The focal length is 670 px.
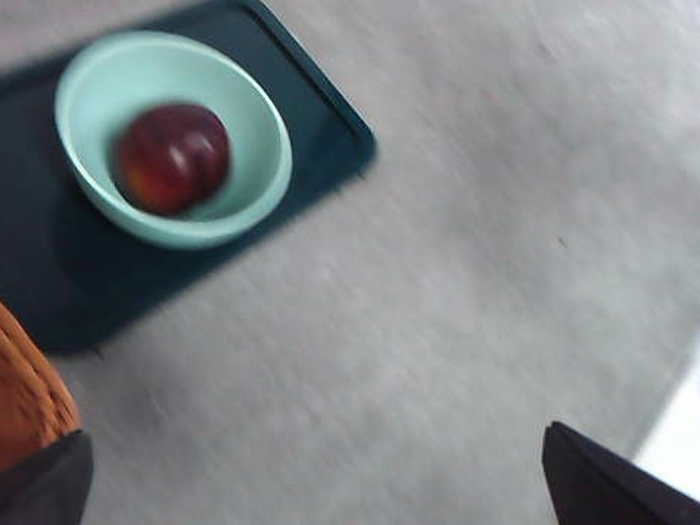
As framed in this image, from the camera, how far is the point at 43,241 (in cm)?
35.9

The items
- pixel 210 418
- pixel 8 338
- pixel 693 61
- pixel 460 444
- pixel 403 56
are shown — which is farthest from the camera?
pixel 693 61

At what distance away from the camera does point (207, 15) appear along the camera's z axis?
18.80 inches

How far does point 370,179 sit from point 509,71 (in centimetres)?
19.5

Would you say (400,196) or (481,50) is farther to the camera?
(481,50)

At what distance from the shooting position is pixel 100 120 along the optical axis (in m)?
0.37

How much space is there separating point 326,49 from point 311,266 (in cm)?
18.6

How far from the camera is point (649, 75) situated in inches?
26.29

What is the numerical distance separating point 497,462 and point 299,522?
5.27 inches

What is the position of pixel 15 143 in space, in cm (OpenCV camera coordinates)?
(-19.0, -6.8, 37.7)

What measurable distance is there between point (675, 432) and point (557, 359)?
0.333 feet

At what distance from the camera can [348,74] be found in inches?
20.07

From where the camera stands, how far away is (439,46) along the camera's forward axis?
0.56 m

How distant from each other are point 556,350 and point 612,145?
22.2 cm

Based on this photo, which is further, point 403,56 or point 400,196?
point 403,56

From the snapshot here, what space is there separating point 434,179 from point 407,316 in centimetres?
11.7

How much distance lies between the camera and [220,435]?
0.35 meters

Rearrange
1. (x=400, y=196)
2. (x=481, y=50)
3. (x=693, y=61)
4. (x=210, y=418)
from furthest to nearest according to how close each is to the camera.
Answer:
(x=693, y=61), (x=481, y=50), (x=400, y=196), (x=210, y=418)

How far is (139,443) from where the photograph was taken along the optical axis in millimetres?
335

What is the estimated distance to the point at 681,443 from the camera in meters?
0.48

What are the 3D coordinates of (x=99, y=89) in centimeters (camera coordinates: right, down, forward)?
(-13.8, -9.5, 36.7)

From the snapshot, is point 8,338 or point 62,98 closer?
point 8,338

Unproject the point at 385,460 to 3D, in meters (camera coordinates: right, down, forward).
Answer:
(0.020, 0.115, 0.384)
